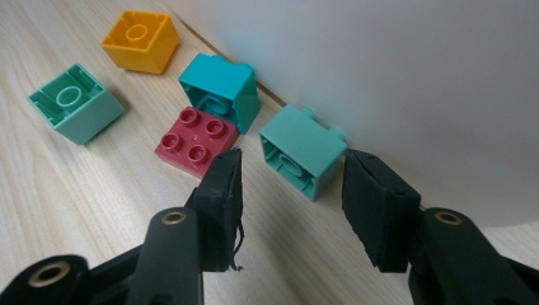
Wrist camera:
If the orange brick at pixel (x=140, y=38) were slid sideways to the nearer side edge of the photo, which edge would it reach, left or right?
left

If I put my fingers on the left side of the orange brick at pixel (x=140, y=38), from the camera's view, are they between the orange brick at pixel (x=140, y=38) and the teal-green brick at pixel (x=301, y=153)?
no

A rope from the camera is just long enough to reach the orange brick at pixel (x=140, y=38). Would it reach the teal-green brick at pixel (x=301, y=153) too?
yes

If I stand where the camera is, which way do I move my hand to go from the mint brick at pixel (x=75, y=102) to the teal brick at pixel (x=220, y=89), left or right?
right

Which has fewer pixel columns between it and the image's right edge: the mint brick at pixel (x=75, y=102) or the dark red brick at pixel (x=196, y=141)?
the dark red brick

If x runs from the photo's left edge rightward, is the teal-green brick at pixel (x=301, y=153)'s x minus the dark red brick at pixel (x=196, y=141)'s x positive?
yes

